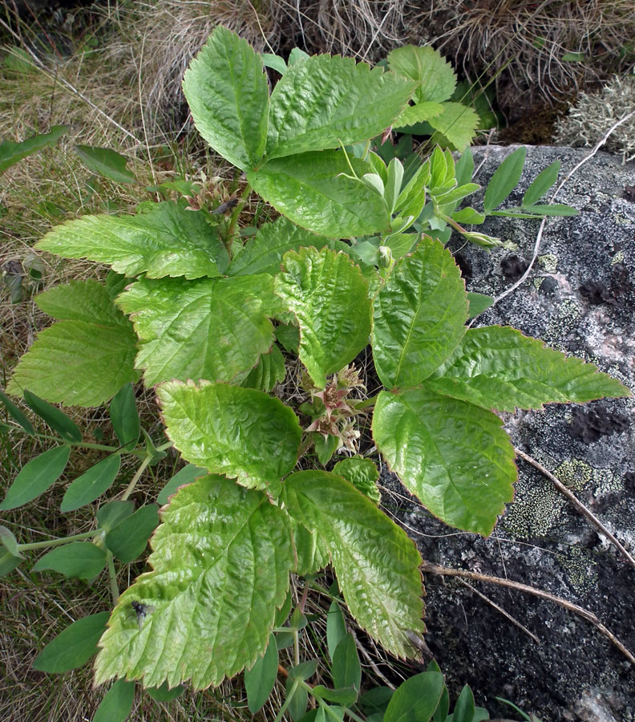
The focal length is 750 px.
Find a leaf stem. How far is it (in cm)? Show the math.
Pixel: (58, 541)
Edges: (18, 549), (101, 530)
Apparent size = sqrt((101 - 18)**2 + (549 - 530)**2) = 85 px
Real size ~ 3.4 cm
Depth = focal length * real size / apparent size = 750 * 3.4 / 85 = 30.0 cm
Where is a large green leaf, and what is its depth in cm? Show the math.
Pixel: (203, 589)
Edges: (143, 683), (265, 494)
Apparent size = sqrt((265 - 143)**2 + (683 - 494)**2) = 225 px
Real size ~ 7.8 cm
Depth = focal length * real size / apparent size = 750 * 7.8 / 225 = 26.0 cm
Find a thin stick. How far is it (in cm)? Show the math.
Pixel: (500, 610)
Edges: (459, 578), (540, 642)
Apparent size = sqrt((540 - 459)**2 + (642 - 578)**2) = 103 px
Real size ~ 4.4 cm
Depth = focal length * real size / apparent size = 750 * 4.4 / 103 = 32.0 cm
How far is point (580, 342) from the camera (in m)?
0.35
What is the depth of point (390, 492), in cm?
35.3
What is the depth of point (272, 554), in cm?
26.8
